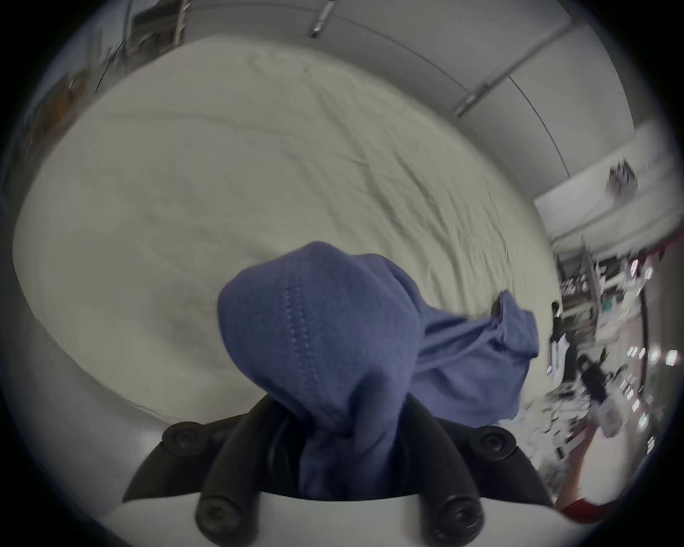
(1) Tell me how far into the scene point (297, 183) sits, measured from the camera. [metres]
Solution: 0.214 metres from the camera.
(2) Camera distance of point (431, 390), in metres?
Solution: About 0.182 metres.
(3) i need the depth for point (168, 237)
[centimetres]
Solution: I'd say 14.4 centimetres.
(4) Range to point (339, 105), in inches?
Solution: That's 11.4 inches.
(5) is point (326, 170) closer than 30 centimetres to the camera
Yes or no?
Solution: Yes
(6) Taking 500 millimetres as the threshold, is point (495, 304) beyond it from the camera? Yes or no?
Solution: No
